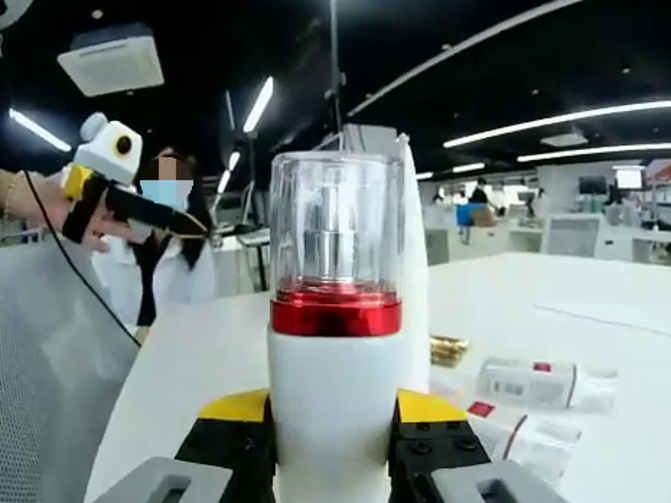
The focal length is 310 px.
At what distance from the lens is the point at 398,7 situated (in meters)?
2.120

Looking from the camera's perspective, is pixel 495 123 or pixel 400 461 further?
pixel 495 123

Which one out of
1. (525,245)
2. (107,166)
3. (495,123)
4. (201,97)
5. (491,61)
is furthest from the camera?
(495,123)

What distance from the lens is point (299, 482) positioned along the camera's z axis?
79 millimetres

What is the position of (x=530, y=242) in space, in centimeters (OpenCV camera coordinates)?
(168.8, -7.7, 226.5)

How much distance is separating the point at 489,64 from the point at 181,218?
154.27 inches

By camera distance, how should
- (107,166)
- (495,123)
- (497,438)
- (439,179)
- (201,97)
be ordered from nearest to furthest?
1. (497,438)
2. (107,166)
3. (201,97)
4. (495,123)
5. (439,179)

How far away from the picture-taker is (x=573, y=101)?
311.7 centimetres

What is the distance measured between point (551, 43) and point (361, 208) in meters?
3.778

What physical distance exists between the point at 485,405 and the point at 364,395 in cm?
13.7

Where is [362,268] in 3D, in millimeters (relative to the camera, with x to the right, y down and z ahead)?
(7, 5, 79)

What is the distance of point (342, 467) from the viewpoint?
0.249 feet

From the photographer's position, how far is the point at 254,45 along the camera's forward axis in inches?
99.32

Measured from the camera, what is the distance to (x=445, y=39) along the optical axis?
2557mm

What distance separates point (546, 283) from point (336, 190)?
666 millimetres

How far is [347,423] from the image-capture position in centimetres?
7.6

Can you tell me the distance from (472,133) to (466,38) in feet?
8.785

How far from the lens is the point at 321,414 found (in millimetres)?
76

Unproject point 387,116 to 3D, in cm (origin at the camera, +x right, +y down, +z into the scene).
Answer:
(87.7, -228.5, 474.1)

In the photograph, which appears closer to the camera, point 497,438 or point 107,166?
point 497,438

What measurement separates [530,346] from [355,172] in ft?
1.090

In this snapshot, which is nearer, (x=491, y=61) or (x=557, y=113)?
(x=491, y=61)

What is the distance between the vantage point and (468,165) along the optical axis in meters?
5.408
